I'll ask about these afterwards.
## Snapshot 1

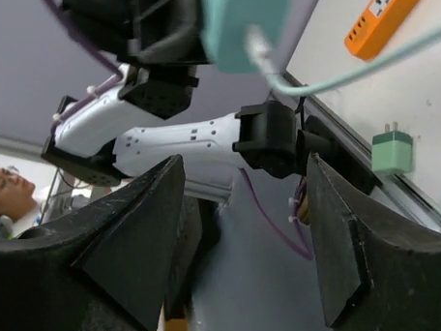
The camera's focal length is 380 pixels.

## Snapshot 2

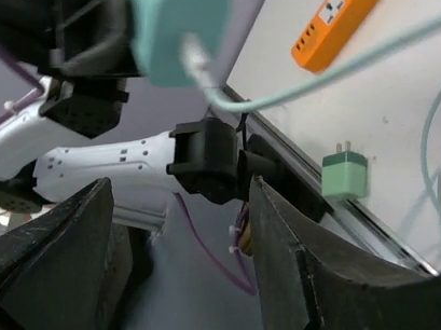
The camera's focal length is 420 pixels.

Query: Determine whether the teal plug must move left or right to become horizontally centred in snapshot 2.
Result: left
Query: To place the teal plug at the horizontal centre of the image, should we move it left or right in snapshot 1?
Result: left
